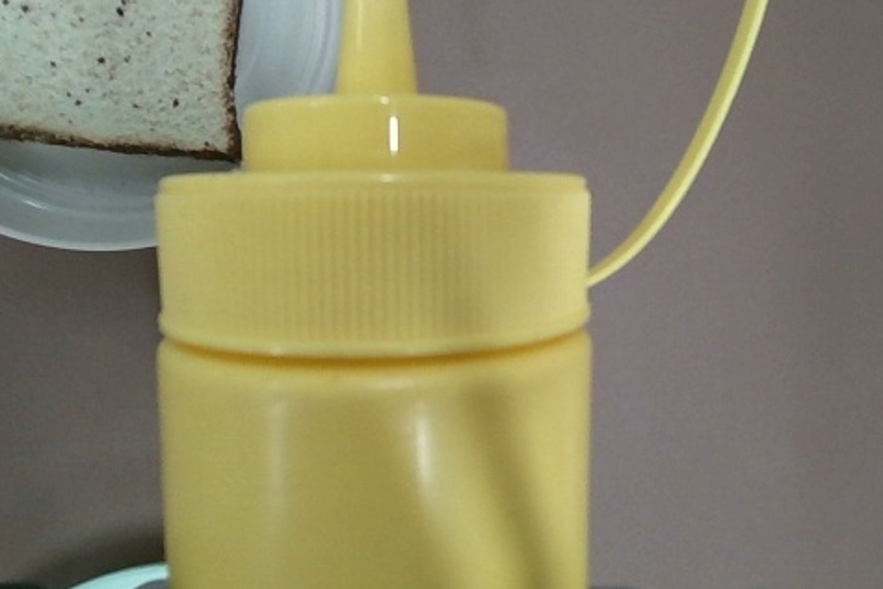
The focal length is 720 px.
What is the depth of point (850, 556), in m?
0.369
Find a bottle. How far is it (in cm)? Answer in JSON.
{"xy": [372, 368], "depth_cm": 8.0}
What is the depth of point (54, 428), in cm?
29.4
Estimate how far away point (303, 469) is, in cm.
8.2
